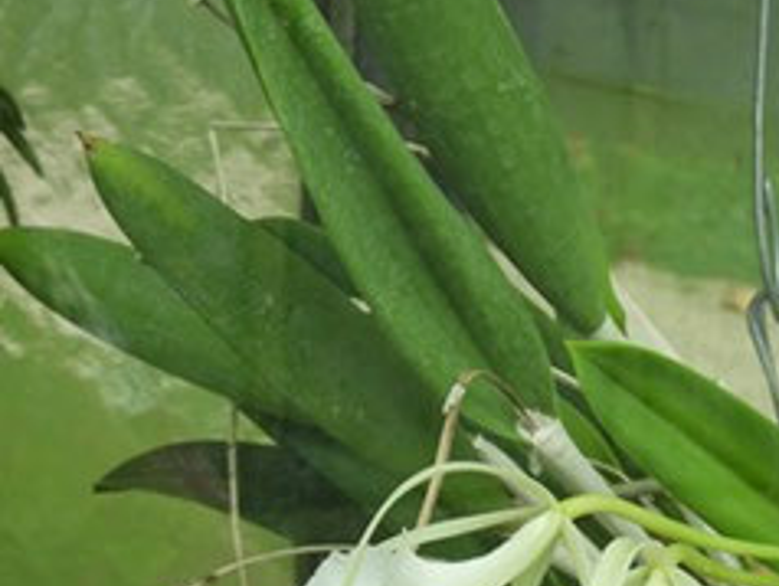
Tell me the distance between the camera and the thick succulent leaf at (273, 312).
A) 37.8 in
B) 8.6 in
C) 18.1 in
A)
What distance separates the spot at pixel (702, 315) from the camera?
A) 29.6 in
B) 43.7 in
B)
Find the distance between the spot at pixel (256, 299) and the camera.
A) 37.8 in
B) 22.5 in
A)
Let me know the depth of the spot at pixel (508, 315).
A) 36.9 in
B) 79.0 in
A)
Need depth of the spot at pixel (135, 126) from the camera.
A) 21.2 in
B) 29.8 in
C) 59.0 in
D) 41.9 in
D)
